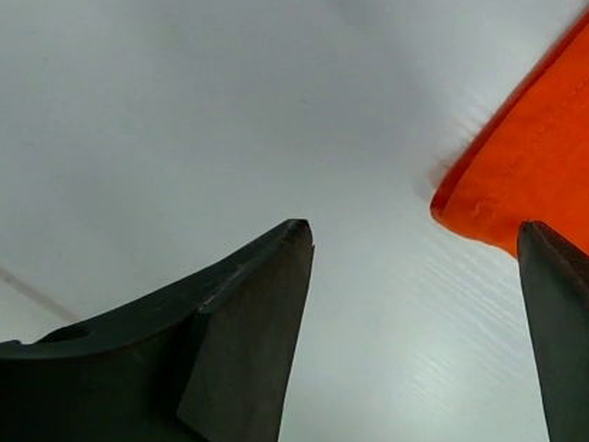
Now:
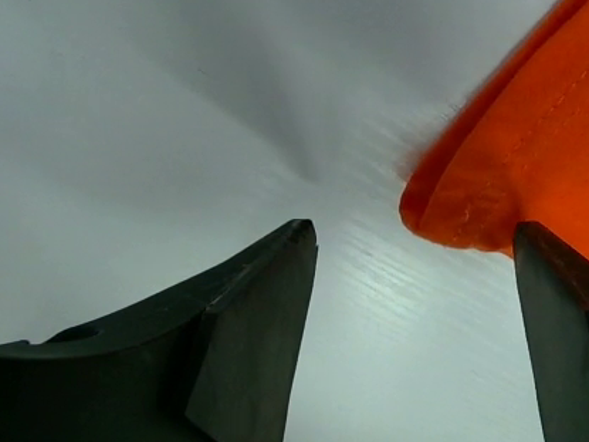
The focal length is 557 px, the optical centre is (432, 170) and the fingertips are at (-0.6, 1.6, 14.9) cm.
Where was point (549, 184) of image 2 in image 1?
[538, 191]
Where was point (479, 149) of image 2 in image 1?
[486, 162]
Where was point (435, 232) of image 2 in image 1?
[453, 220]
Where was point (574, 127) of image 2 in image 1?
[553, 149]
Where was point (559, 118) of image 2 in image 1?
[543, 142]
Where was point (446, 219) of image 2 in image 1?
[462, 211]
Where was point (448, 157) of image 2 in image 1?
[465, 166]
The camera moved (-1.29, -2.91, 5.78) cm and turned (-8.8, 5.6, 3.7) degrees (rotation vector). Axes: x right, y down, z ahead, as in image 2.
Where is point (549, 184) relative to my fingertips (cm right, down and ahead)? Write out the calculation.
In image 1: (538, 191)
Lens distortion: small
With the camera's turn undone = (538, 191) rotated by (8.8, -5.6, -3.7) degrees = (481, 100)
Shift in y = 100 − 184 = -84 px
Pixels from centre = 100 − 170 = -70 px
Depth = (focal length × move down − pixels from centre × move ahead) / shift = (557 × (-2.91) − (-70) × 5.78) / (-84) = (-1620.87 − (-404.6)) / (-84) = -1216.27 / (-84) = 14.5 cm
Right of the camera = (x − centre x) × depth / focal length = (549 − 432) × 14.5 / 557 = 3.0 cm
Down from the camera = (y − centre y) × depth / focal length = (184 − 170) × 14.5 / 557 = 0.4 cm
Offset = (right, down, depth) − fingertips = (3.0, 0.4, 14.5) − (-0.6, 1.6, 14.9) = (3.6, -1.2, -0.4) cm
Is that point where the fingertips would close? maybe
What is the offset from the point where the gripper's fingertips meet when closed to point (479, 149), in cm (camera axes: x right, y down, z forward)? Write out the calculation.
In image 1: (486, 162)
Lens distortion: small
With the camera's turn undone = (486, 162) rotated by (8.8, -5.6, -3.7) degrees = (428, 74)
Shift in y = 74 − 149 = -75 px
Pixels from centre = 74 − 170 = -96 px
Depth = (focal length × move down − pixels from centre × move ahead) / shift = (557 × (-2.91) − (-96) × 5.78) / (-75) = (-1620.87 − (-554.88)) / (-75) = -1065.99 / (-75) = 14.2 cm
Right of the camera = (x − centre x) × depth / focal length = (479 − 432) × 14.2 / 557 = 1.2 cm
Down from the camera = (y − centre y) × depth / focal length = (149 − 170) × 14.2 / 557 = -0.5 cm
Offset = (right, down, depth) − fingertips = (1.2, -0.5, 14.2) − (-0.6, 1.6, 14.9) = (1.8, -2.1, -0.7) cm
Is that point where the fingertips would close? no
